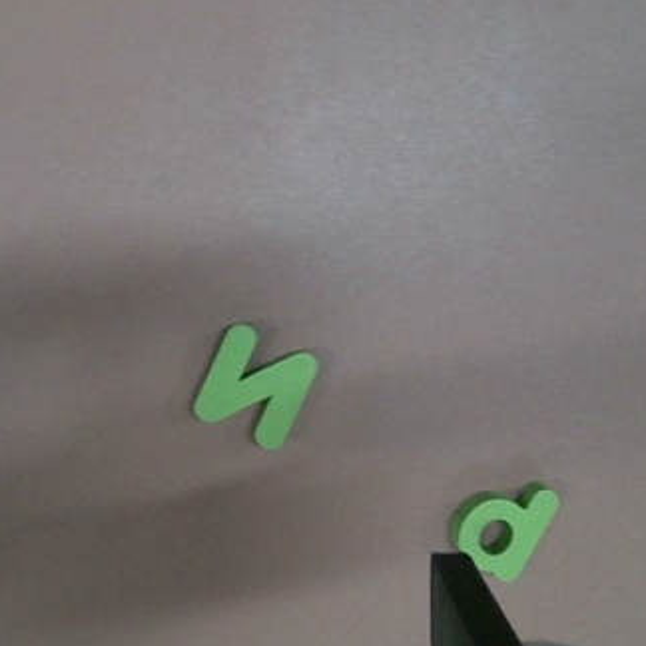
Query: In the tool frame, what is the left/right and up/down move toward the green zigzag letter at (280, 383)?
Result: right: 1.9 cm, up: 2.2 cm
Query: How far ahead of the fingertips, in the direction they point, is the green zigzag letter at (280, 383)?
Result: around 7.3 cm
